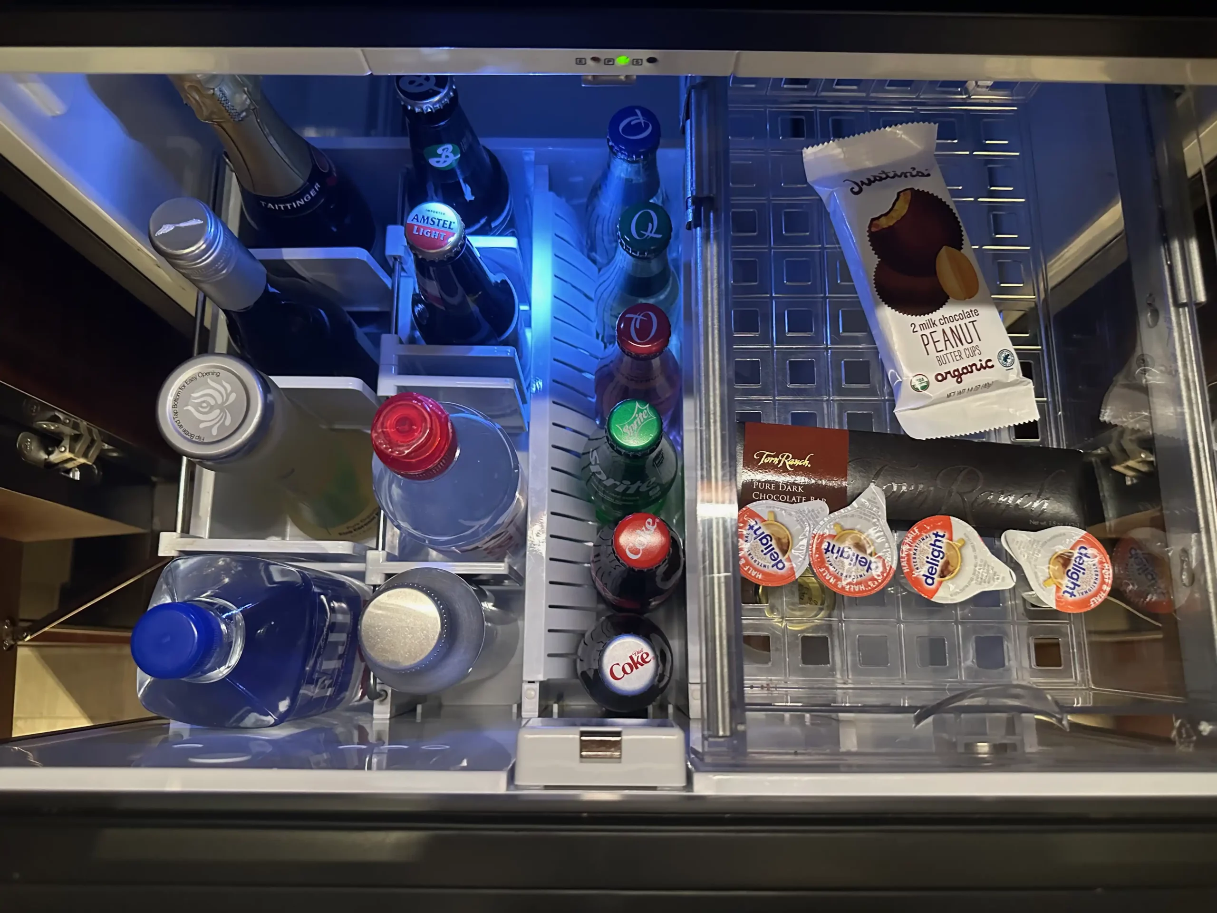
To grasp the fiji water bottle at (246,643), what opening width is needed? Say it as you would aloud. eight centimetres
Give me the depth of the diet coke bottle at (624,664). Say it as you would aloud. forty-three centimetres
7 centimetres of clearance, enough for the sprite bottle at (629,463)? Answer yes or no. yes
What width must the gripper clear to close on the diet coke bottle at (624,664)? Say it as you would aloud. five centimetres
